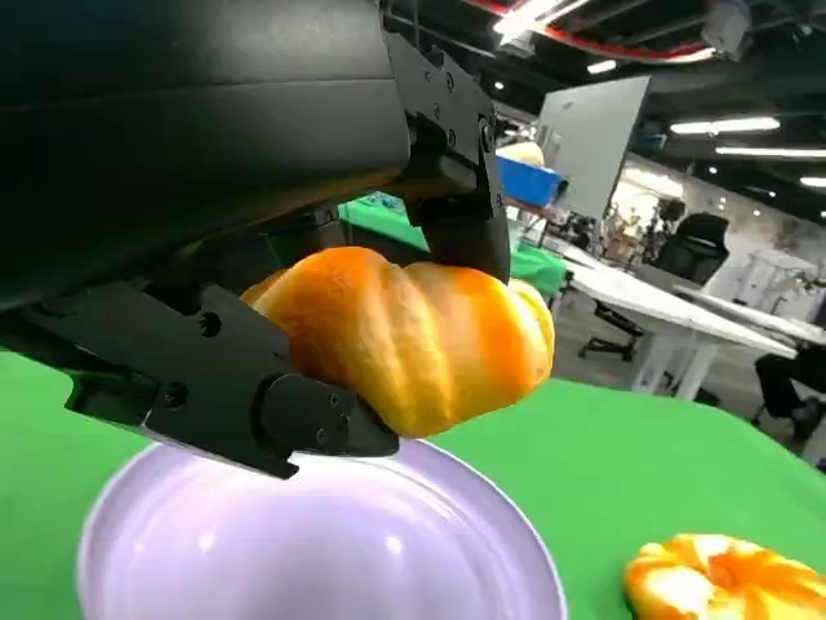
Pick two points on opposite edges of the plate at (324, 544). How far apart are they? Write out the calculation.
Actual span ~ 19.2 cm
Edge pixels: (83, 530), (534, 530)
Span in pixels = 534 - 83 = 451 px
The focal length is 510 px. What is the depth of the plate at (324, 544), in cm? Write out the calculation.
Distance = focal length * actual span / span in pixels = 510 * 19.2 / 451 = 21.7 cm
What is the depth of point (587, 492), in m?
0.36
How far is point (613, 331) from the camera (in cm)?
424.7
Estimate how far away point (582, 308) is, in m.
4.75
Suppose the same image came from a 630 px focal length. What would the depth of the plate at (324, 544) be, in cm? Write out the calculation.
Distance = focal length * actual span / span in pixels = 630 * 19.2 / 451 = 26.8 cm
